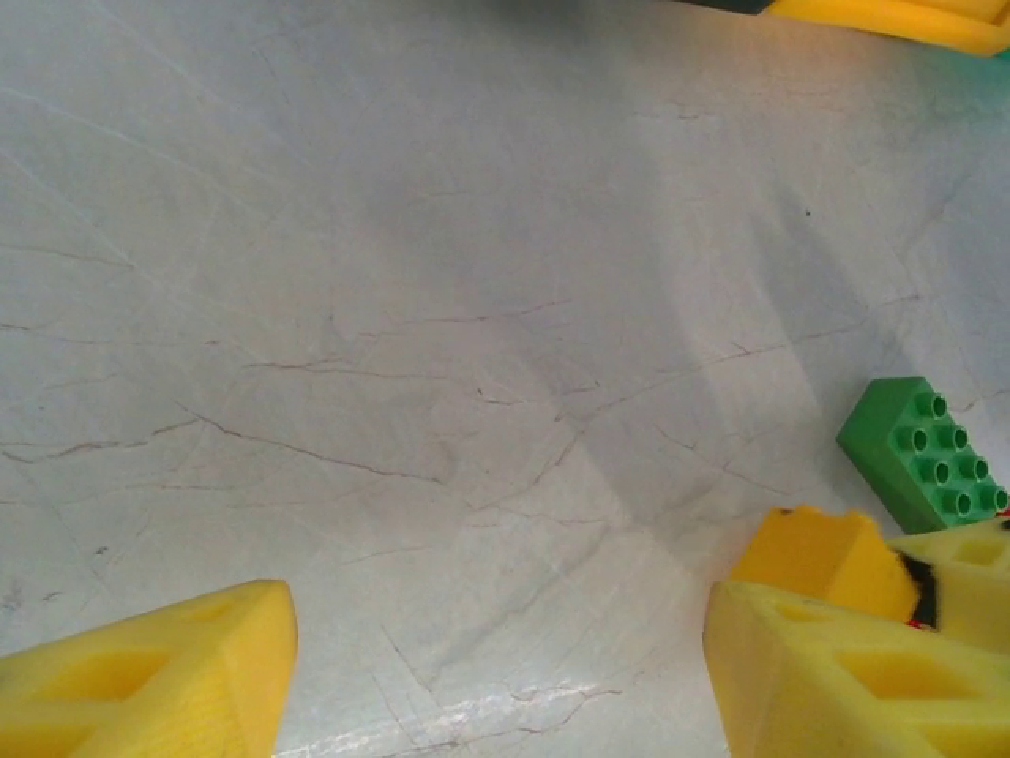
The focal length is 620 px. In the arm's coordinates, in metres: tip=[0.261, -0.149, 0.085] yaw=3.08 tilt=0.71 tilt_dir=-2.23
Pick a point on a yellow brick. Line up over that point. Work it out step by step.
Yellow brick: at (815, 553)
Spot straight below the gripper: (380, 551)
Gap right in the image ~ 0.116 m
Gap up in the image ~ -0.005 m
Image right, in the arm's axes = (cos(yaw), sin(yaw)) = (cos(3.08), sin(3.08)) = (-0.998, 0.062)
Image up, in the arm's axes = (-sin(yaw), cos(yaw)) = (-0.062, -0.998)
Move = gap right * image right + gap up * image up = 0.116 * (-0.998, 0.062) + (-0.005) * (-0.062, -0.998) = (-0.115, 0.012) m
New position = tip + move = (0.261, -0.149) + (-0.115, 0.012) = (0.146, -0.137) m
Length of the move = sqrt((-0.115)**2 + 0.012**2) = 0.116 m
Lined up before moving (within 0.02 m)? 0.116 >= 0.02, so no
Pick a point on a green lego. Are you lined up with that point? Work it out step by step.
Green lego: at (903, 441)
Spot straight below the gripper: (380, 551)
Gap right in the image ~ 0.173 m
Gap up in the image ~ 0.027 m
Image right, in the arm's axes = (cos(yaw), sin(yaw)) = (cos(3.08), sin(3.08)) = (-0.998, 0.062)
Image up, in the arm's axes = (-sin(yaw), cos(yaw)) = (-0.062, -0.998)
Move = gap right * image right + gap up * image up = 0.173 * (-0.998, 0.062) + 0.027 * (-0.062, -0.998) = (-0.174, -0.016) m
New position = tip + move = (0.261, -0.149) + (-0.174, -0.016) = (0.087, -0.165) m
Length of the move = sqrt((-0.174)**2 + (-0.016)**2) = 0.175 m
Lined up (within 0.02 m)? 0.175 >= 0.02, so no
